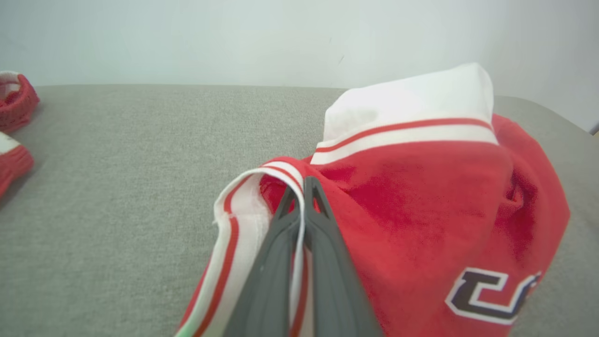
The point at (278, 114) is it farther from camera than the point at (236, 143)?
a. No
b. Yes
b
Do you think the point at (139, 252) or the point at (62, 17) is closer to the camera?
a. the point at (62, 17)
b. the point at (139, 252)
b
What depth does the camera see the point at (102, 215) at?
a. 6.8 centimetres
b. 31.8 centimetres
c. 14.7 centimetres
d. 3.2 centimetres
c
